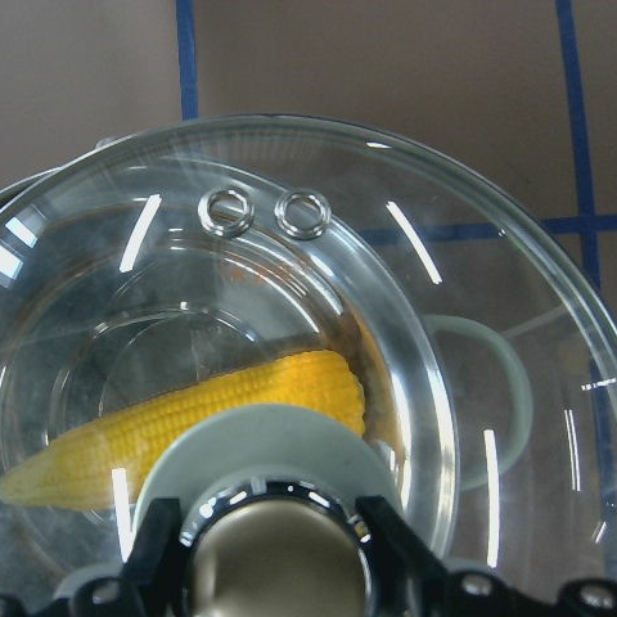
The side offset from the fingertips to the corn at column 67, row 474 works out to 7.2 cm left.
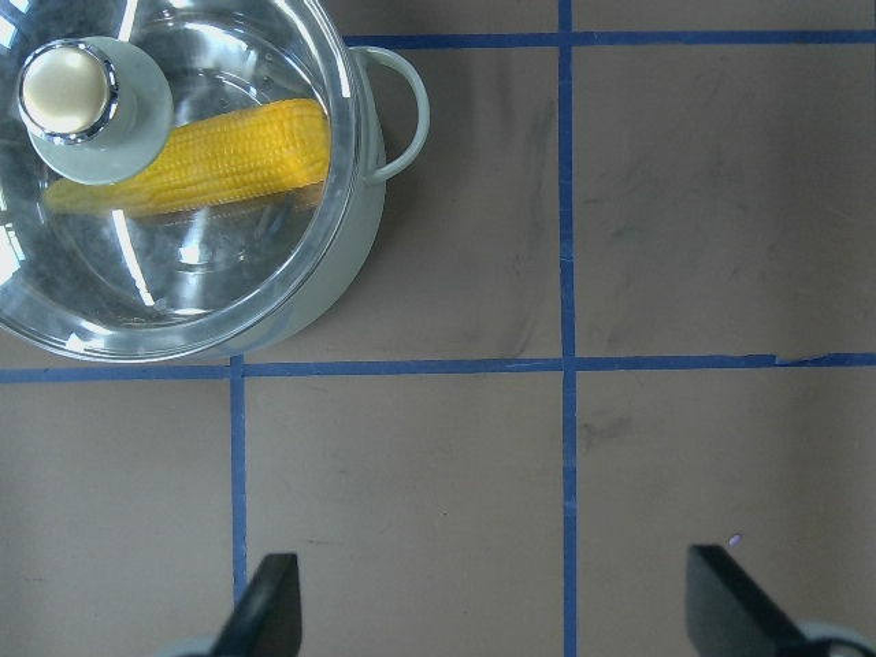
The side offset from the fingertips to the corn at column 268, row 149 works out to 11.3 cm left.
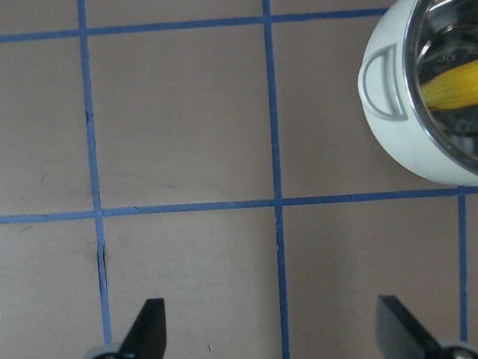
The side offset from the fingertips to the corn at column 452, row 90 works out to 20.9 cm right.
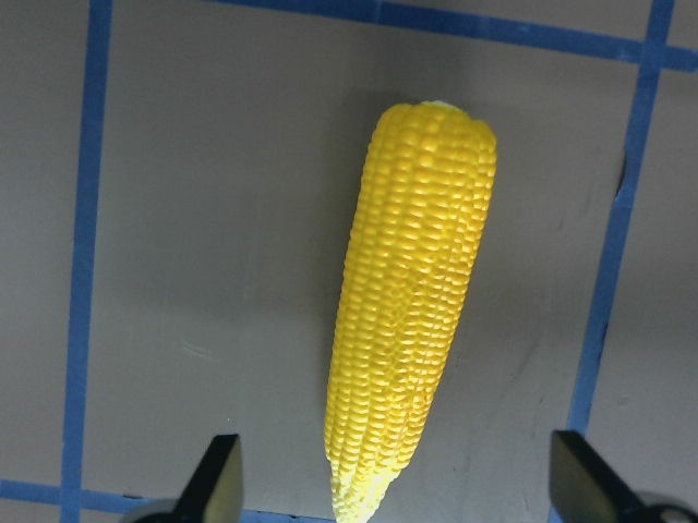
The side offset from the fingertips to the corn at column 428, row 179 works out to 1.5 cm right.
